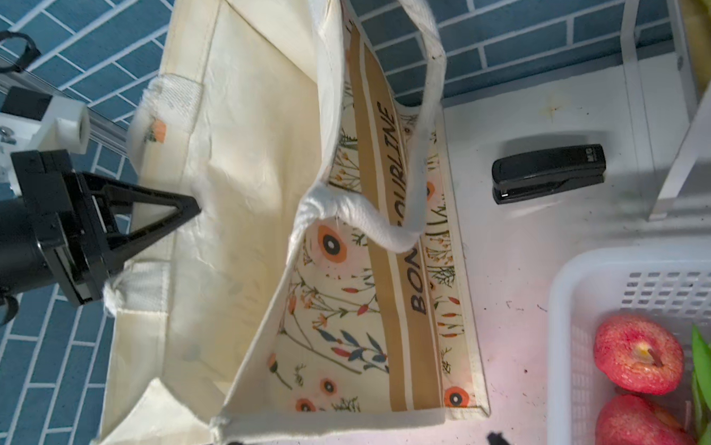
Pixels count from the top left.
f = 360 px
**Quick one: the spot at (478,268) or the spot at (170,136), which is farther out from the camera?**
the spot at (478,268)

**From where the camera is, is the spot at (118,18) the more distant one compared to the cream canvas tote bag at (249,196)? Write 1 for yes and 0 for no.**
1

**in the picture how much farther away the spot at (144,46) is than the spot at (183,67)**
0.180 meters

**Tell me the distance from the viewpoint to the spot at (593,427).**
0.269 meters

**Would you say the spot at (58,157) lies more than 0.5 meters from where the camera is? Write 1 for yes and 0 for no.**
0

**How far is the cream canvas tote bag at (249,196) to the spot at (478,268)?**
0.253 meters

